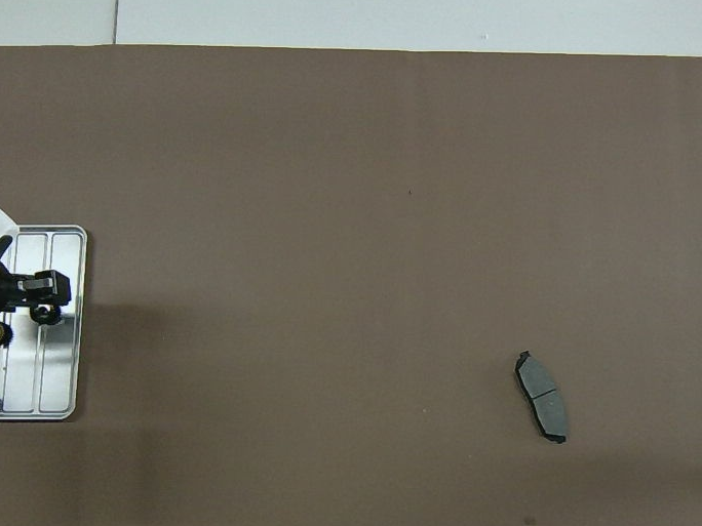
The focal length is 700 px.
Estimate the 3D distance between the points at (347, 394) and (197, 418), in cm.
18.6
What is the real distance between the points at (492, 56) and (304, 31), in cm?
25.2
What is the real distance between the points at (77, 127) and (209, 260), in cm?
25.2
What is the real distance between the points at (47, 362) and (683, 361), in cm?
78.5
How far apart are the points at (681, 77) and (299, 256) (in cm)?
55.6
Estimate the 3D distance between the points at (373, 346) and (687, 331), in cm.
39.6
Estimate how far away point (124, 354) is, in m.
0.868
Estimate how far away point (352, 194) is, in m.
0.898
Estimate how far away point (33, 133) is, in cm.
90.9
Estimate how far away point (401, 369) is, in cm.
86.9
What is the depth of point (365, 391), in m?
0.867
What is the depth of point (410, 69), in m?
0.927
